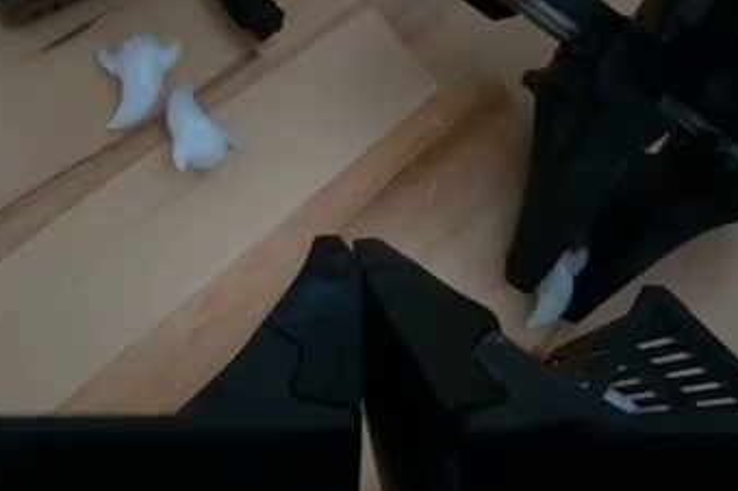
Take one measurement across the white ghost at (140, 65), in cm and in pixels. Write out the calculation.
Physical span ≈ 2.7 cm
Edge pixels: (136, 35), (147, 115)
Apparent span = √((147 - 136)² + (115 - 35)²) = 81 px
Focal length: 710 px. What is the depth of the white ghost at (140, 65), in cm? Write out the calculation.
Depth = focal length × physical span / apparent span = 710 × 2.7 / 81 = 23.7 cm
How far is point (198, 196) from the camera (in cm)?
22.7
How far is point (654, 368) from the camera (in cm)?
22.7
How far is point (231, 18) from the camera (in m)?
0.250
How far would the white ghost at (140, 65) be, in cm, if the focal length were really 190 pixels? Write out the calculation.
Depth = focal length × physical span / apparent span = 190 × 2.7 / 81 = 6.3 cm
